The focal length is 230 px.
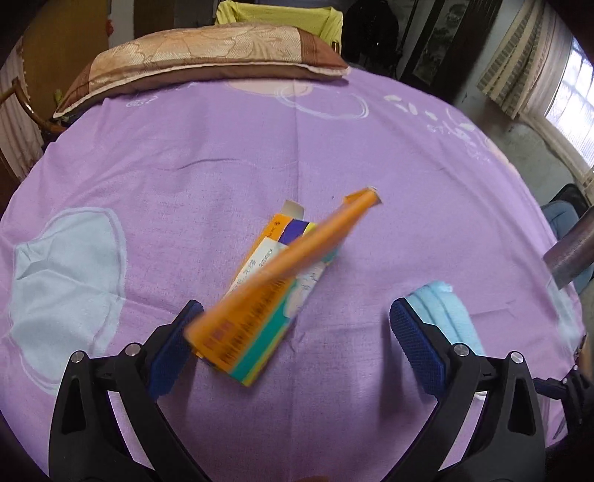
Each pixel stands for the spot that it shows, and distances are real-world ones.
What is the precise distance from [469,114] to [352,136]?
1.571m

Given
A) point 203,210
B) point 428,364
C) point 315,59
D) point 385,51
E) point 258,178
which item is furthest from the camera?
point 385,51

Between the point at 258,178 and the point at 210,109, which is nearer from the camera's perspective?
the point at 258,178

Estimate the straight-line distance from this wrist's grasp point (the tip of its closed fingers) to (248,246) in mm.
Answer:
43

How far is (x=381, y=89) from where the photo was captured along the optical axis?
399 millimetres

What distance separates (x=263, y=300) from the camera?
90mm

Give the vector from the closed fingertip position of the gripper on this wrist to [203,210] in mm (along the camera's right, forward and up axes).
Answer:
(-65, 18, 54)

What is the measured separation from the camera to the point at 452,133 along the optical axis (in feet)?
1.158

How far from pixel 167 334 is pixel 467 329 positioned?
14.6 cm

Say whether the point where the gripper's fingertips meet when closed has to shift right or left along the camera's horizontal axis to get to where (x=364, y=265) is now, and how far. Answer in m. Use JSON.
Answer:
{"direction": "right", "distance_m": 0.043}

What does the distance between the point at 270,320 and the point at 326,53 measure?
0.454 meters

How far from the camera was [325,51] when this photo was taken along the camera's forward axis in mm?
324

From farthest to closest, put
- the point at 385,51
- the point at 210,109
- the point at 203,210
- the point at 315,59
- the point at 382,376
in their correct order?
the point at 385,51
the point at 315,59
the point at 210,109
the point at 203,210
the point at 382,376

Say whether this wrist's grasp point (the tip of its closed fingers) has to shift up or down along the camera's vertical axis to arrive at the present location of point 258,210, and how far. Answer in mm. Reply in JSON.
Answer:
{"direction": "up", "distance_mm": 54}

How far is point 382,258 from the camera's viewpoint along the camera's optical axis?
149 mm

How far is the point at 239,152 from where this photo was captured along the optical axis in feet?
0.624

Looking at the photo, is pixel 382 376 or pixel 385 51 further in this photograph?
pixel 385 51

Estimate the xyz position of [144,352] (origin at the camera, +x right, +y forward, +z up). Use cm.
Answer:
(-5.6, 6.1, -4.1)

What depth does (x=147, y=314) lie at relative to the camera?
0.103 meters

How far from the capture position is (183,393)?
0.084m

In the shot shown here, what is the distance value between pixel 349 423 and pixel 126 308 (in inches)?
5.48

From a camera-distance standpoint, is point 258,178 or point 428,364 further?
point 258,178

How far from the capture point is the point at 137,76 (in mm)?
235

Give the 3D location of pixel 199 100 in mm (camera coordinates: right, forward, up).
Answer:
(-136, 253, 191)

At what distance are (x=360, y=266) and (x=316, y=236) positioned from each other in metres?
0.062

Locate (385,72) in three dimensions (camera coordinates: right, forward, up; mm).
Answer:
(842, 1649, 1593)

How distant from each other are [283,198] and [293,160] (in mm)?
50
